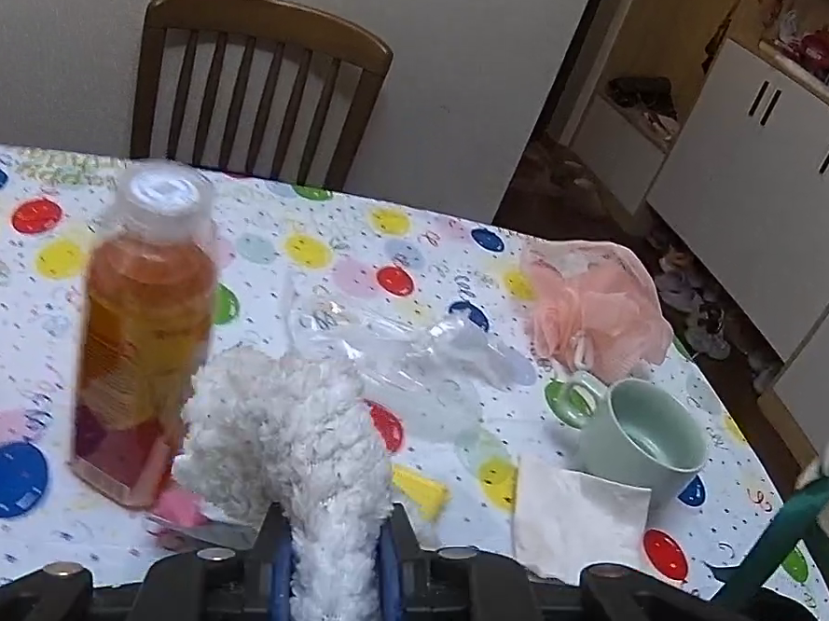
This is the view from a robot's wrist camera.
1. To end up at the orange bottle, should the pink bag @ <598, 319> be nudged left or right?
Left
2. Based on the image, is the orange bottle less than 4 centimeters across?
No
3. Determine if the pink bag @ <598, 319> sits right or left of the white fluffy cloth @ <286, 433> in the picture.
Right
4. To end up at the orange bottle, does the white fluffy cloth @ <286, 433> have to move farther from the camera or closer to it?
Farther
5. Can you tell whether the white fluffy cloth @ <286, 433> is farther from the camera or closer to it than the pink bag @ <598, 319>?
Closer
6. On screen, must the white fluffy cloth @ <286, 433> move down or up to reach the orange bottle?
Up
